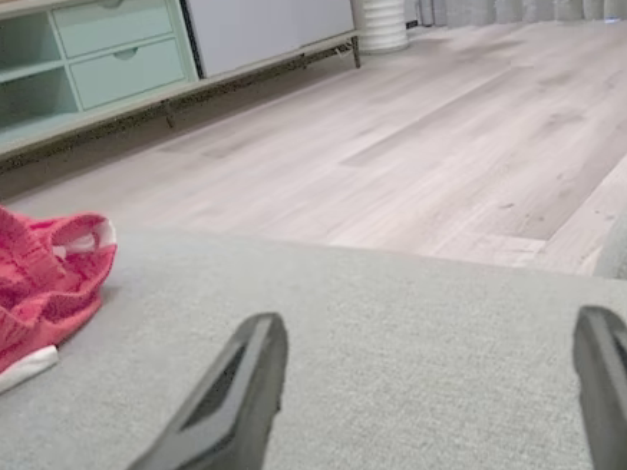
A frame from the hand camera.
Q: Which of these is closer to the viewer: the surface at (405, 45) or the surface at (588, 116)?
[A] the surface at (405, 45)
[B] the surface at (588, 116)
A: B
Q: What's the range from the camera to the surface at (319, 149)?
[A] 1.14 m
[B] 3.95 m
[C] 2.12 m
[D] 0.61 m
A: C
Q: does the surface at (234, 300) exceed 0.18 m in distance from the camera
[A] No
[B] Yes
A: B
Q: What distance is the surface at (591, 53) from the camera at?
[A] 2.73 m
[B] 4.46 m
A: A
Q: How far away from the viewer does the surface at (408, 66) sit?
[A] 3.02 m
[B] 1.97 m
A: A
Q: Could you check if the surface at (7, 357) is closer to the camera than 0.7 m?
[A] Yes
[B] No
A: A
